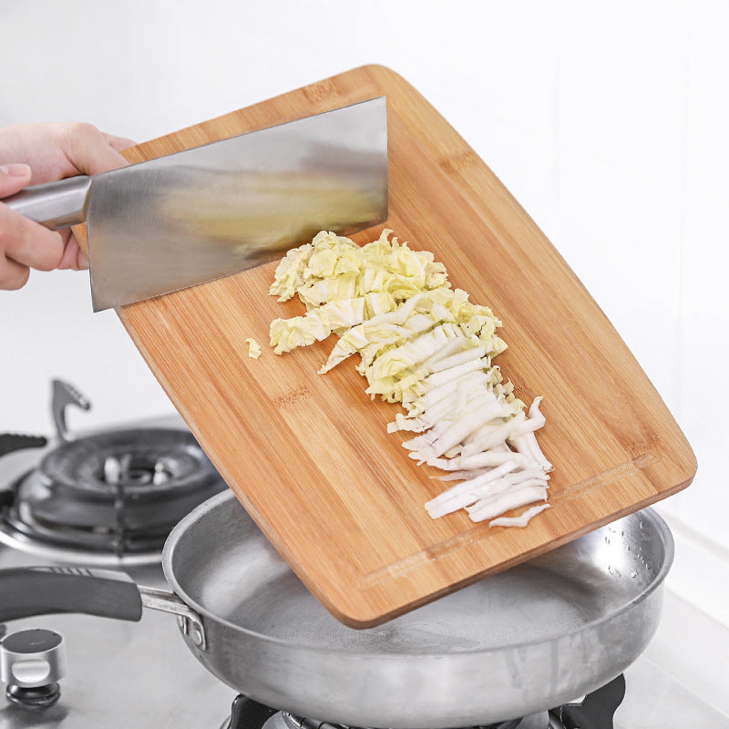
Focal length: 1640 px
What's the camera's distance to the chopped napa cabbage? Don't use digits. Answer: Ninety-five centimetres
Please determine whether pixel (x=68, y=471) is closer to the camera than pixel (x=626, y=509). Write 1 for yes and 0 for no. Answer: 0
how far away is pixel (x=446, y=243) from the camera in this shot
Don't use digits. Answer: One hundred three centimetres
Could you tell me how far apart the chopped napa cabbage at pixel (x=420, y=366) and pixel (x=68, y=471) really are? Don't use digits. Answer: Thirty-seven centimetres
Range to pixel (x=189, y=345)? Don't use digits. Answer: Ninety-six centimetres
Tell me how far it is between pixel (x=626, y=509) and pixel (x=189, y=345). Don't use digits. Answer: Twenty-seven centimetres
